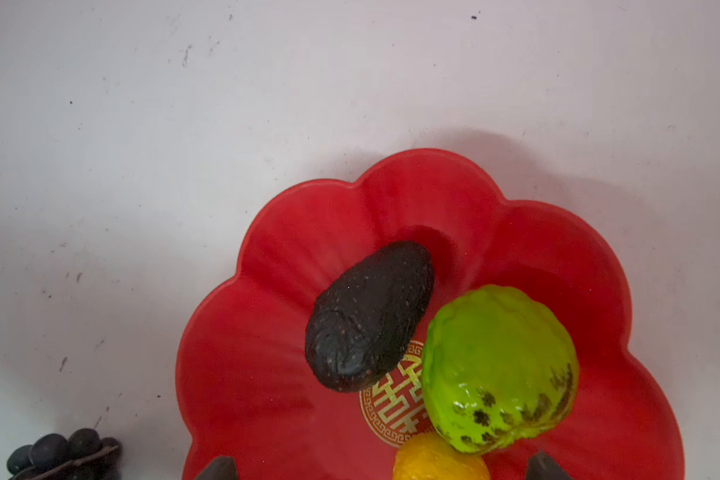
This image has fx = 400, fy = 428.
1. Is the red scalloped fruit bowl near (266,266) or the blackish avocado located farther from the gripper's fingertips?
red scalloped fruit bowl
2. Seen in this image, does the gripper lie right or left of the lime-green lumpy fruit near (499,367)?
left
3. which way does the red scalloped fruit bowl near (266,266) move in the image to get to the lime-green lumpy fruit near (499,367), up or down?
down
